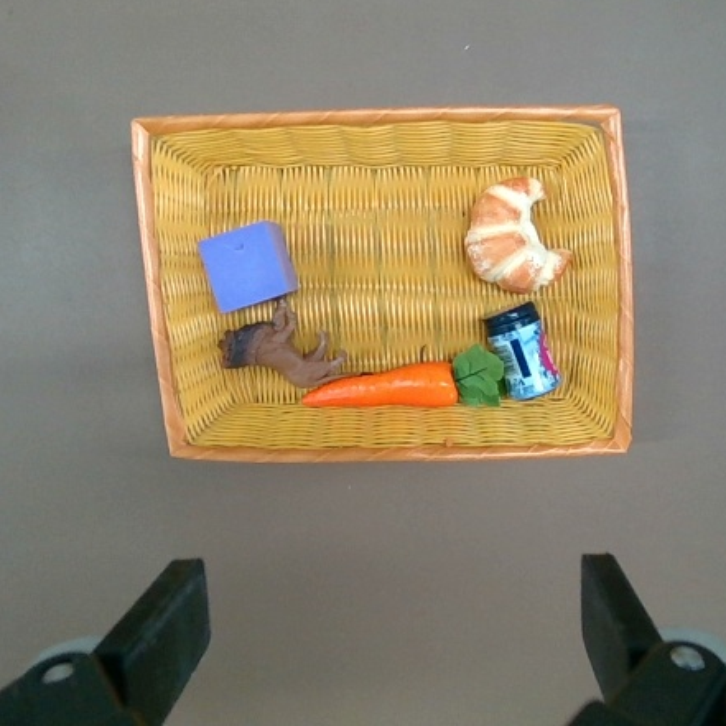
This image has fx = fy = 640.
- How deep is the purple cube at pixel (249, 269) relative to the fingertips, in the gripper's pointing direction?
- That'd be 36.1cm.
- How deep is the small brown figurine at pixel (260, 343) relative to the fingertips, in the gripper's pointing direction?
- That'd be 39.2cm.
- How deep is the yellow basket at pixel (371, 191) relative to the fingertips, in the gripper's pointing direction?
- That'd be 42.0cm.
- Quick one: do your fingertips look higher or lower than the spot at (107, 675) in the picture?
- The fingertips are higher in the picture.
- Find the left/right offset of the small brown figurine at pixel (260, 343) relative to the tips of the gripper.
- From here, 13.9cm to the left.
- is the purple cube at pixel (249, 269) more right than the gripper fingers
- No.
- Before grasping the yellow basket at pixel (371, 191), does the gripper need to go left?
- Yes.
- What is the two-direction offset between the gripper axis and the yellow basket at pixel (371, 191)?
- It's 4.5cm to the left and 13.8cm up in the gripper's frame.
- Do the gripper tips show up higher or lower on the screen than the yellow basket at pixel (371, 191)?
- In the image, the gripper tips appear lower than the yellow basket at pixel (371, 191).
